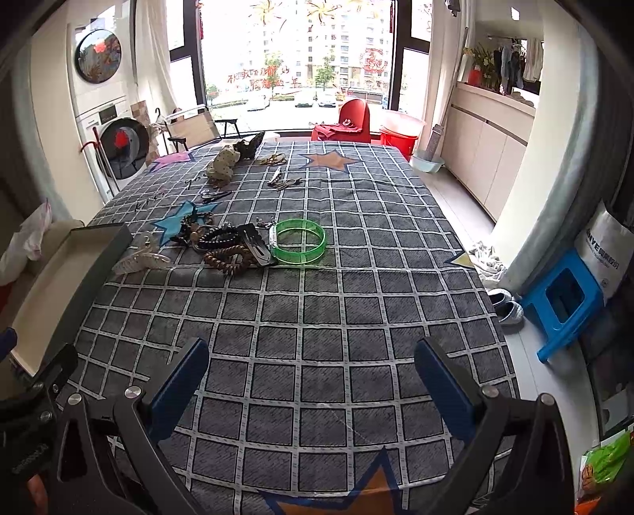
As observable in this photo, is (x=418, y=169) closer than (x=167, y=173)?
No

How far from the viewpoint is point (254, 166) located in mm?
504

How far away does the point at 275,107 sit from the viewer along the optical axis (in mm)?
1847

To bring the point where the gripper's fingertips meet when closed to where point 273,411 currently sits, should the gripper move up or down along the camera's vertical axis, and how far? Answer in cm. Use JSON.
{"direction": "down", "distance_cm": 7.9}

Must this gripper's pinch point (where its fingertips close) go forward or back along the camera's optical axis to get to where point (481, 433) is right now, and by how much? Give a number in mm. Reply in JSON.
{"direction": "back", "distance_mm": 86}

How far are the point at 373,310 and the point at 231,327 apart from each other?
0.146 m

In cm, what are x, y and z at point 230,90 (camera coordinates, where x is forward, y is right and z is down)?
(168.7, -73.1, -164.5)

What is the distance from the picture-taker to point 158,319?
0.766 feet

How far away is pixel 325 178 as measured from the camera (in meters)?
0.455

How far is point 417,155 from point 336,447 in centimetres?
219.3

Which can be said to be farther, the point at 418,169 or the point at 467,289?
the point at 418,169

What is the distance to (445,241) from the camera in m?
0.325

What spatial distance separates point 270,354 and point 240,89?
2343 millimetres

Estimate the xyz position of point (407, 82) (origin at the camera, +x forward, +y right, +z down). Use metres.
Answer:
(1.533, 0.847, -1.642)

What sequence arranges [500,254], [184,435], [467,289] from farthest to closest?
[500,254]
[467,289]
[184,435]

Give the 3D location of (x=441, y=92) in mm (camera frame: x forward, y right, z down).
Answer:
(1398, 1090, -1488)

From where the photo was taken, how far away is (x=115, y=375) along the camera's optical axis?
7.10 inches

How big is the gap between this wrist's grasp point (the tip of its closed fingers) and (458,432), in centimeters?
8.9

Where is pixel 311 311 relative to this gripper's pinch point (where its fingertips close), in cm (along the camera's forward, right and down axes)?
(11.6, 0.0, 0.5)

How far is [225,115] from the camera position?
186.6cm

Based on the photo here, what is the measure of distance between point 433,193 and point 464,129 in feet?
2.100

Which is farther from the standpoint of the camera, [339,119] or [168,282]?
[339,119]

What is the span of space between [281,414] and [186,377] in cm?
12.2

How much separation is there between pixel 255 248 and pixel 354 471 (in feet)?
0.880

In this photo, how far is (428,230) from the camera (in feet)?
1.122

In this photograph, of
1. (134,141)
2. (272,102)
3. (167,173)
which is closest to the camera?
(167,173)

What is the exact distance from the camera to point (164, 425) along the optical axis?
0.197 feet
